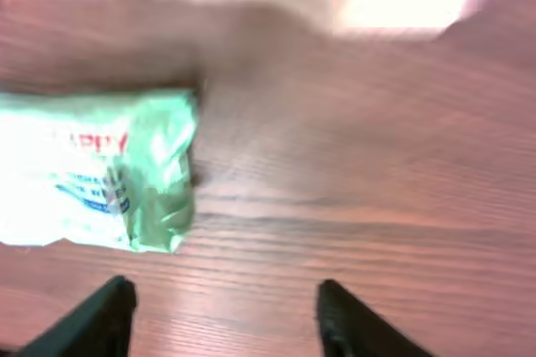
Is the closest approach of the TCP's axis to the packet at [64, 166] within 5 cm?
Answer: no
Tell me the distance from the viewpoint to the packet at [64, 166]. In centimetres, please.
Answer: Somewhere near 12.9 cm.
